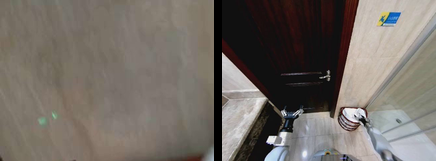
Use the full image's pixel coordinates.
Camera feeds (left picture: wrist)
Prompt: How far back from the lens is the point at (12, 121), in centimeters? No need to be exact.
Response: The camera is 51 centimeters from the point at (12, 121).

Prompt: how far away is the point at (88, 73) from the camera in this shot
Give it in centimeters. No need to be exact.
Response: 44 centimeters from the camera.

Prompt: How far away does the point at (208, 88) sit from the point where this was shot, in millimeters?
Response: Roughly 433 millimeters.

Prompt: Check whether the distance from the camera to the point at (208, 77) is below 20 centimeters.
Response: No.

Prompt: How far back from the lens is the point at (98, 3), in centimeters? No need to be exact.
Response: Depth: 38 centimeters.

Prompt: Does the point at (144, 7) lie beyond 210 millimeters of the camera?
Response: Yes.

